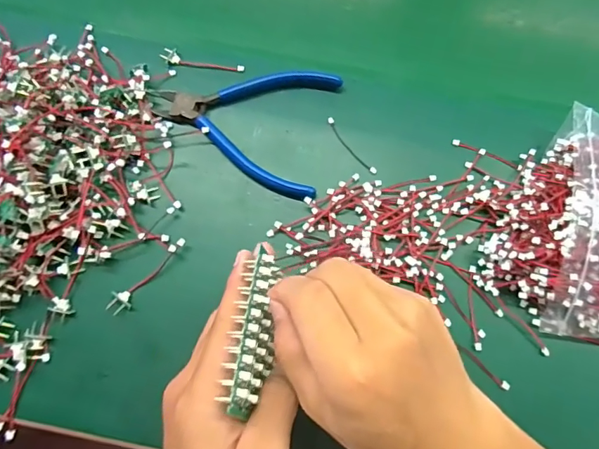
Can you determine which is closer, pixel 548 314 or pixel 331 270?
pixel 331 270

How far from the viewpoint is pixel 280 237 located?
13.49 inches

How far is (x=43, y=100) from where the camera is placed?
0.35m

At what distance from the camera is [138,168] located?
36.3cm

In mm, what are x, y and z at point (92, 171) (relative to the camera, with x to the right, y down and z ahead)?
(-145, -39, 343)

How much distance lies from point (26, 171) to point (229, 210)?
0.451 feet

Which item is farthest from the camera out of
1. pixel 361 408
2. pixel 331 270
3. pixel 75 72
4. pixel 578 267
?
pixel 75 72

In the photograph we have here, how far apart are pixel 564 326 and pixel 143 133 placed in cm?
33.5

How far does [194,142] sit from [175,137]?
1.5cm

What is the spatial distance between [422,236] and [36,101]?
297 millimetres

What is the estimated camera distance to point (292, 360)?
0.728ft

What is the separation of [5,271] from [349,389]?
264 millimetres

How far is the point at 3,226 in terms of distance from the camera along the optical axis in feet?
1.07

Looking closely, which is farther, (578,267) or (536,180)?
(536,180)

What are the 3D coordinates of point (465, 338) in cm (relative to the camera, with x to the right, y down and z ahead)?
(11.5, 7.8, 31.3)

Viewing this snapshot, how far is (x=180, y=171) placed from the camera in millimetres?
366

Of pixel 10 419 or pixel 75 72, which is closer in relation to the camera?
pixel 10 419

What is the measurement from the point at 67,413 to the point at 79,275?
0.09m

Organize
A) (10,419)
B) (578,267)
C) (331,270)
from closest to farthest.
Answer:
(331,270), (578,267), (10,419)

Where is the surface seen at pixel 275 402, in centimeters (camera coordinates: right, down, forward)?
(-1.0, 8.6, 23.4)

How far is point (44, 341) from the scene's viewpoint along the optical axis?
0.34 metres

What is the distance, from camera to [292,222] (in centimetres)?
34.1

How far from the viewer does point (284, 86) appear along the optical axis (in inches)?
14.58
